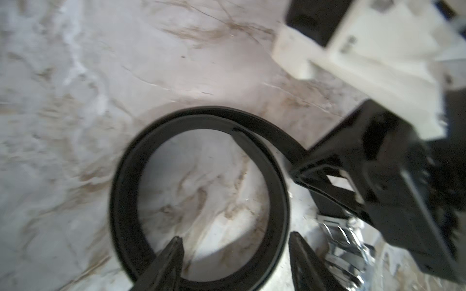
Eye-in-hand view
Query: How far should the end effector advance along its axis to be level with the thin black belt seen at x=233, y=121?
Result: roughly 8.4 cm
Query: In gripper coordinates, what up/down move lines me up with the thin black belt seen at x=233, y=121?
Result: 4.3 cm up
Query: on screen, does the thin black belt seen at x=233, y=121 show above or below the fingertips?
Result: above
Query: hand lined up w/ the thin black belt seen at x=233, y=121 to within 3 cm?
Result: no
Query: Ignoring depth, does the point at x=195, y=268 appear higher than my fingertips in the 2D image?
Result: no
